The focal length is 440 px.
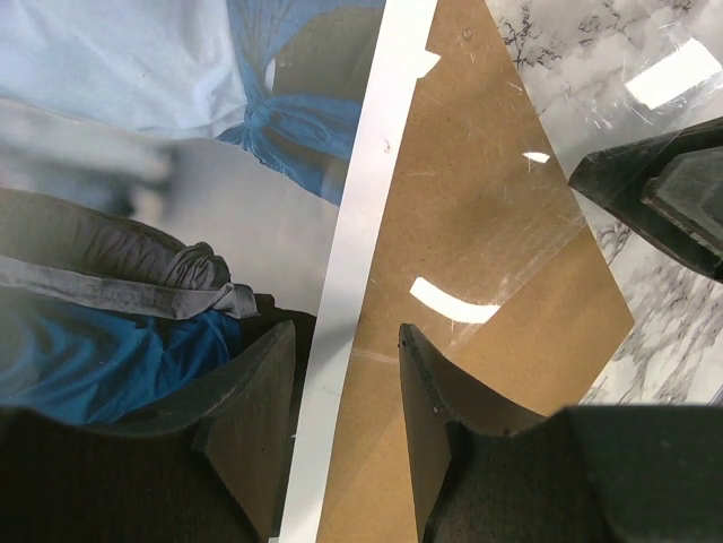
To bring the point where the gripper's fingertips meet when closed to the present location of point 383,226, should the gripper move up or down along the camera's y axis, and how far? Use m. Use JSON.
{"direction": "up", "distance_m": 0.037}

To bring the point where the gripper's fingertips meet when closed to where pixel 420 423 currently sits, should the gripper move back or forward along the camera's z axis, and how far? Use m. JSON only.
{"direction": "back", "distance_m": 0.052}

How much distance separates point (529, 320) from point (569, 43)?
0.124 m

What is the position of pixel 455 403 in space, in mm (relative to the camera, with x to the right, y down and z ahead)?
(17, 23, 82)

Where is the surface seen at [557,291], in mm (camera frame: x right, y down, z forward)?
(95, 7, 218)

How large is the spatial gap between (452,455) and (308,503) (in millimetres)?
128

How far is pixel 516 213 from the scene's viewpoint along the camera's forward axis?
0.192 m

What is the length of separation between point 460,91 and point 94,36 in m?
0.117

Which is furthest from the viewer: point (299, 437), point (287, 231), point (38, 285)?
point (299, 437)

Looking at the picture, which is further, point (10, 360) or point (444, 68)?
point (444, 68)

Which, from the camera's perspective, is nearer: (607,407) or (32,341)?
(607,407)

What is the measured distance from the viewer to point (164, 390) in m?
0.132

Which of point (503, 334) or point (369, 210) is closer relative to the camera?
point (369, 210)

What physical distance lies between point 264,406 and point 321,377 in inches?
2.08

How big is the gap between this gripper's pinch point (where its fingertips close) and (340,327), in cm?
1.2

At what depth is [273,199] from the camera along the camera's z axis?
0.137m

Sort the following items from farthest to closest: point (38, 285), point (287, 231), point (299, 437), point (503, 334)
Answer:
point (503, 334) → point (299, 437) → point (287, 231) → point (38, 285)

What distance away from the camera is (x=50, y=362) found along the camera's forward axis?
11.6cm

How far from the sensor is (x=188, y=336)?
133mm

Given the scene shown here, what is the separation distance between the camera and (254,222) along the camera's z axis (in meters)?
0.136

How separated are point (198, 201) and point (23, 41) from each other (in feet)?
0.170

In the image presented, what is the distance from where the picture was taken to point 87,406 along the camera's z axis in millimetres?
123

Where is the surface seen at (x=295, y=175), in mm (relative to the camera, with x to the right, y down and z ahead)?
(-22, -32, 139)

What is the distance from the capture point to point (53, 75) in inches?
4.13

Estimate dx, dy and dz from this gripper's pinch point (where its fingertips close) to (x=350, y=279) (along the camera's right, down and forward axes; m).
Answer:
(0.002, -0.018, 0.008)

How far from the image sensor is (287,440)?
160 millimetres

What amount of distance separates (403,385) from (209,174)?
8.5 cm
